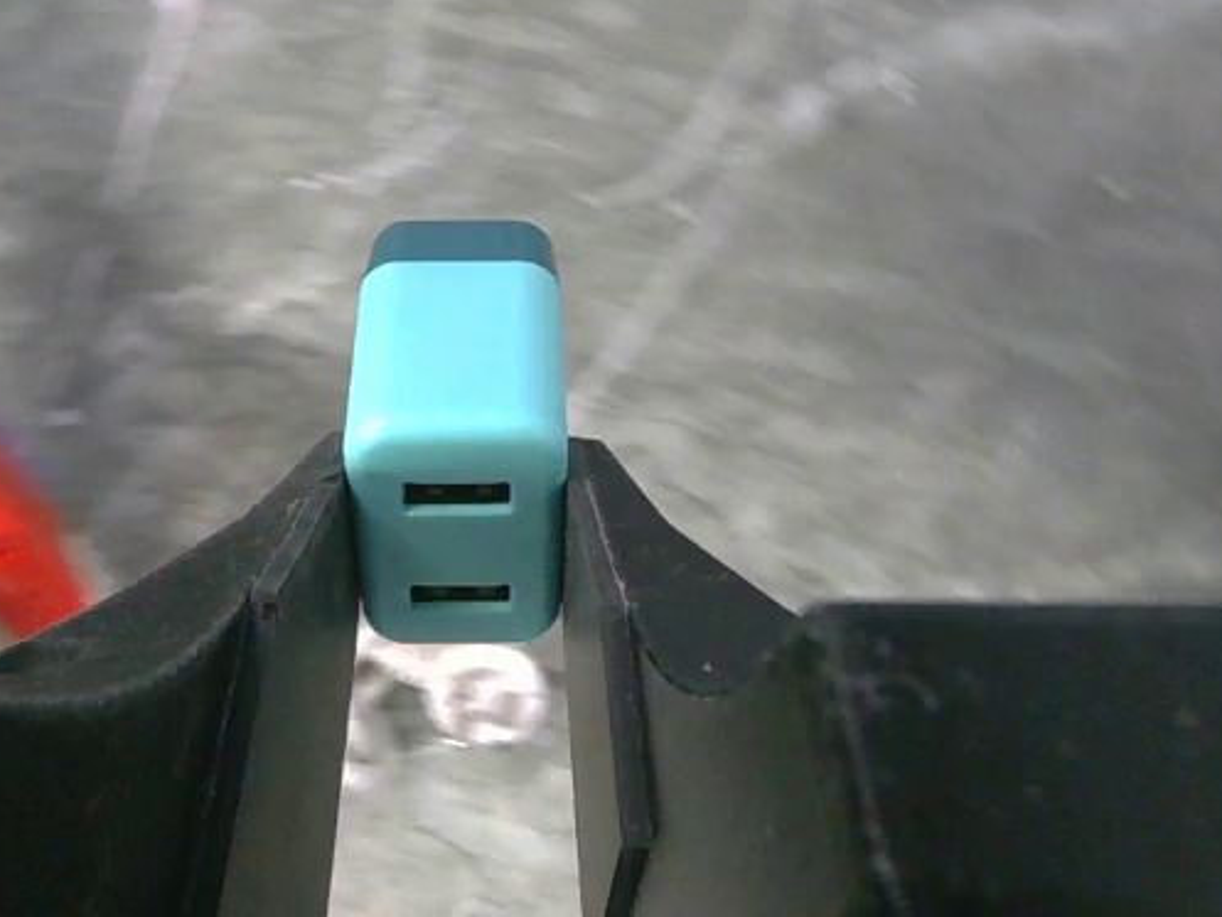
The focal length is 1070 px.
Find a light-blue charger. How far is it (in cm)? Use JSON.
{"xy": [458, 436], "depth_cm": 12.0}
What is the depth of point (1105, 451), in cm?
34.0
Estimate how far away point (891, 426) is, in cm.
34.9
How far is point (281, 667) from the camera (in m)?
0.089
